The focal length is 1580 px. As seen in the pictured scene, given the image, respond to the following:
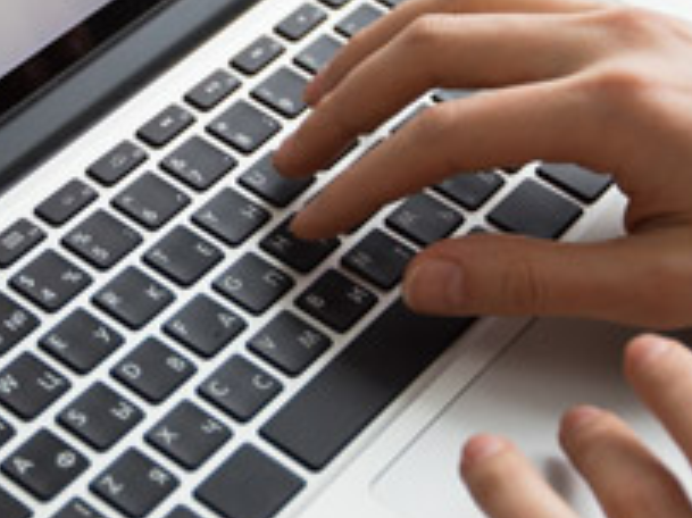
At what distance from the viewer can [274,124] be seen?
60 centimetres

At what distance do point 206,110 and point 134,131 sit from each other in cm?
3

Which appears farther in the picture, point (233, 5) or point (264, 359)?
point (233, 5)

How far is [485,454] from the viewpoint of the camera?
1.56 feet

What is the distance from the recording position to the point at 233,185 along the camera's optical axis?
573mm

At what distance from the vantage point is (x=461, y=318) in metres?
0.55

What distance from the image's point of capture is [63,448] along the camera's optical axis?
484 millimetres

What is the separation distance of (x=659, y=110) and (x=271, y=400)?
0.16m

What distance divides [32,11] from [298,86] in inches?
4.2

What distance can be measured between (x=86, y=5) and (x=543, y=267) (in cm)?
21

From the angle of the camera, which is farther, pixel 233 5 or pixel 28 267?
pixel 233 5

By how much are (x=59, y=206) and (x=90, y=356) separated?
0.07m

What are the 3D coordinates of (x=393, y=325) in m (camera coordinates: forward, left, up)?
(0.54, -0.02, -0.02)

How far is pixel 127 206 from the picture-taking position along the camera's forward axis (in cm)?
56

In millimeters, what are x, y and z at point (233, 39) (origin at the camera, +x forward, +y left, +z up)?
(626, 45, 88)

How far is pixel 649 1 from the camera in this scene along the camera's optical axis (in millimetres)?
671

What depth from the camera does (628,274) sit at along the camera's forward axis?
1.72 ft

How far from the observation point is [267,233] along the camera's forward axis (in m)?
0.56

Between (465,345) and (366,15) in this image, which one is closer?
(465,345)

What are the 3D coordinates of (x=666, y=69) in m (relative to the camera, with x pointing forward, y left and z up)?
(0.56, -0.11, 0.07)

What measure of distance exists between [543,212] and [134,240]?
5.9 inches
